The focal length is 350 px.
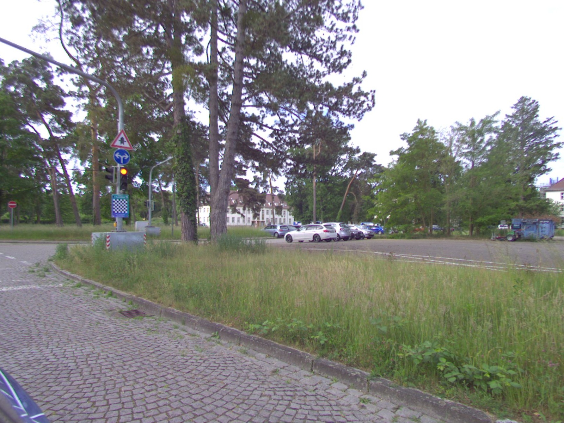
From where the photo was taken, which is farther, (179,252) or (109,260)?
(179,252)

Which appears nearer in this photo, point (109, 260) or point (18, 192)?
point (109, 260)

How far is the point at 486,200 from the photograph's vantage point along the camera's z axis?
2986 centimetres

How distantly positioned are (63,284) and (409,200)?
2620cm

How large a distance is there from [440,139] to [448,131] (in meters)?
2.31

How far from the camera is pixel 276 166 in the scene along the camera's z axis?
2195 centimetres

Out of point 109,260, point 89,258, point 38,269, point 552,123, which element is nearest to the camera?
point 109,260

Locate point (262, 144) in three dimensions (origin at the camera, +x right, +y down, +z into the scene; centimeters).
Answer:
(-111, -381, 2054)

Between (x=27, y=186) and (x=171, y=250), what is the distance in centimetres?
3038

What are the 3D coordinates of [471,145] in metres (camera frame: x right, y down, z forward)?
(15.20, -5.15, 27.94)

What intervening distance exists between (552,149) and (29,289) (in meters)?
90.2

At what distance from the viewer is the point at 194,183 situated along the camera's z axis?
1618cm

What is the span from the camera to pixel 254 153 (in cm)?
2080

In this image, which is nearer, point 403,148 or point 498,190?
point 498,190

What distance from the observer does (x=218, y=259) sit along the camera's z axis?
34.2 ft

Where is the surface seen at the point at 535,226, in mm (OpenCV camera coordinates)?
(19770, 1127, 27141)

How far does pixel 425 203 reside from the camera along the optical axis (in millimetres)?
31568

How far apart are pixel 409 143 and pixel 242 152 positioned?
640 inches

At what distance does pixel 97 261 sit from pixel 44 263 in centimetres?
563

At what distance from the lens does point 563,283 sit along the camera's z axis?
17.1ft

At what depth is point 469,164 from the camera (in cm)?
2889

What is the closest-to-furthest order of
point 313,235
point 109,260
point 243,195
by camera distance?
point 109,260
point 313,235
point 243,195

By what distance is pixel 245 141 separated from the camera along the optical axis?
19.9 metres
